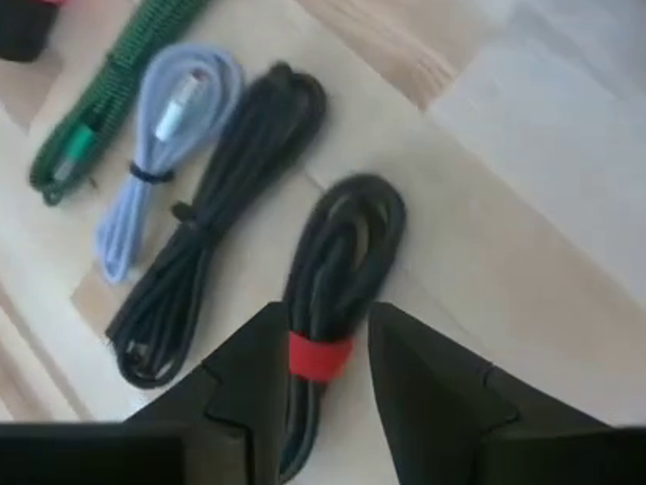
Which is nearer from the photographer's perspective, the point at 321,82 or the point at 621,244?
the point at 621,244

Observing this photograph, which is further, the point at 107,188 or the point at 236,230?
the point at 107,188

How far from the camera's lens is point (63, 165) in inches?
8.50

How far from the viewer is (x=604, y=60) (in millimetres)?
154

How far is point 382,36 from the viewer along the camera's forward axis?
17.6 centimetres

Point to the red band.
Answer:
(319, 357)

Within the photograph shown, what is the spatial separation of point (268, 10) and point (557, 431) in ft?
0.580

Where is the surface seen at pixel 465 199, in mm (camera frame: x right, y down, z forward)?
(46, -14, 172)

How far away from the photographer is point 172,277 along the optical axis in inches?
7.76

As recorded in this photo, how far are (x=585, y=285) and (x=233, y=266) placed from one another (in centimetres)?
12.5

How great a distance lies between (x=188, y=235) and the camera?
0.630 feet

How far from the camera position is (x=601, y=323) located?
0.162 m

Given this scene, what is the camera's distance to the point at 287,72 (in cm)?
17.5

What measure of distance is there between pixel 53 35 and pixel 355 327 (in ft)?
0.648

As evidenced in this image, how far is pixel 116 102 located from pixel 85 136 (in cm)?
2.0

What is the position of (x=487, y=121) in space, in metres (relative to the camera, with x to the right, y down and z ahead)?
(0.052, -0.039, 0.167)

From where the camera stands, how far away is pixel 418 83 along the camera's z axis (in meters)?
0.174

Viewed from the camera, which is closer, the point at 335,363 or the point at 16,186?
the point at 335,363
